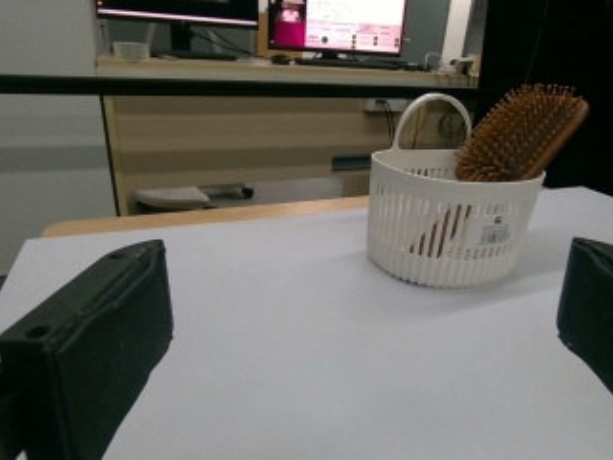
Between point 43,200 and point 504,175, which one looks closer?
point 504,175

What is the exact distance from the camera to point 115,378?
7.0cm

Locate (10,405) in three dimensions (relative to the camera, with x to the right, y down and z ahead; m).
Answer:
(-0.039, 0.023, 0.056)

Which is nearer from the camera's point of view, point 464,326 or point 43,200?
point 464,326

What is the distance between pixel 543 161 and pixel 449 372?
214 millimetres

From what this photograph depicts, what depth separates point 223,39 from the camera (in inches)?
80.54

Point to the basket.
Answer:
[447,230]

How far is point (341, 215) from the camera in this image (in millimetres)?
521

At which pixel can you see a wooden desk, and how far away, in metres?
(228, 135), 1.482 metres

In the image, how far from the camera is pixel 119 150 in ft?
4.485

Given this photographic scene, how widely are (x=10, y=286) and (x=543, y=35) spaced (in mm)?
1491

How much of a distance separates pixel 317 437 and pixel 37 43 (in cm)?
133.4

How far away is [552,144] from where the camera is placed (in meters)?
0.365

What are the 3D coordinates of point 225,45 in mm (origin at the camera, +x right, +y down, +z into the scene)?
(-390, -891, 2011)

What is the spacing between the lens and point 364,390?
0.253 meters

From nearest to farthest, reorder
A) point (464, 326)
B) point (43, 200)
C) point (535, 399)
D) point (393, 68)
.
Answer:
point (535, 399), point (464, 326), point (43, 200), point (393, 68)

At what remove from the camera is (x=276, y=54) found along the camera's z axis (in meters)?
1.601

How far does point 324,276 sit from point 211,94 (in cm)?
85.8

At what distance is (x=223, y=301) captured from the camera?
33.5cm
